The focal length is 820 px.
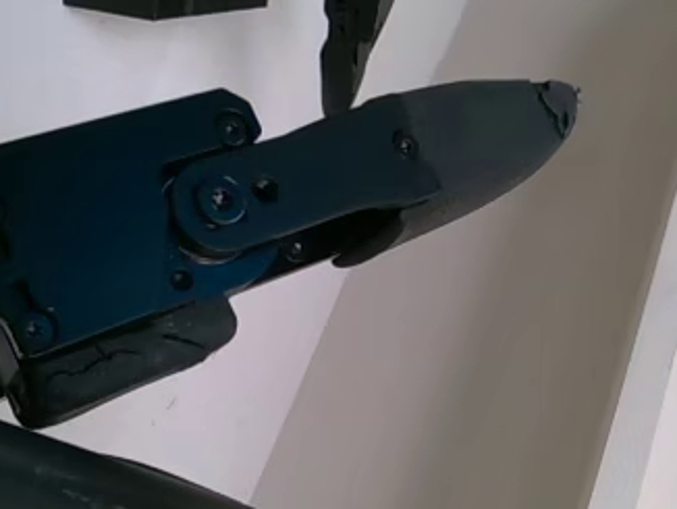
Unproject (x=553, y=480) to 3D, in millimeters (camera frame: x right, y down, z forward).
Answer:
(138, 147, 527)

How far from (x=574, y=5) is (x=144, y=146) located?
2.290 feet

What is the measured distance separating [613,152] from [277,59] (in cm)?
37.5

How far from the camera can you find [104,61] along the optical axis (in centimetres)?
26.7

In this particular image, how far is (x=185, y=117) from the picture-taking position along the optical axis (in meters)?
0.088

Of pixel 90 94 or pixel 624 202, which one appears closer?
pixel 90 94

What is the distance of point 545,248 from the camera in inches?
24.49

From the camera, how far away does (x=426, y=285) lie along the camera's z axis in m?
0.604

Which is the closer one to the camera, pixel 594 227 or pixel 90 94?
pixel 90 94

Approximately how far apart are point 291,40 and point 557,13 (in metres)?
0.395

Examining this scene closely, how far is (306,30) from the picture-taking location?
39.9cm

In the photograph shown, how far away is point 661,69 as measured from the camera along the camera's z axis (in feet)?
2.304

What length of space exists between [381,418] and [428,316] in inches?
3.30

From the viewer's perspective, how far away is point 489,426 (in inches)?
21.69

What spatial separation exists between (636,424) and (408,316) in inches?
6.83

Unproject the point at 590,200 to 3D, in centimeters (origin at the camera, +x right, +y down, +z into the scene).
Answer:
(19.1, -4.0, 64.4)

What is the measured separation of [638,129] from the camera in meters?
0.676

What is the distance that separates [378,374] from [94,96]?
0.352 metres

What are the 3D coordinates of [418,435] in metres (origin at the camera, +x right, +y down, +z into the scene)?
(0.054, 0.123, 0.550)

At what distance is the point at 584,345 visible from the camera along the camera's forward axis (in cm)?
58.0
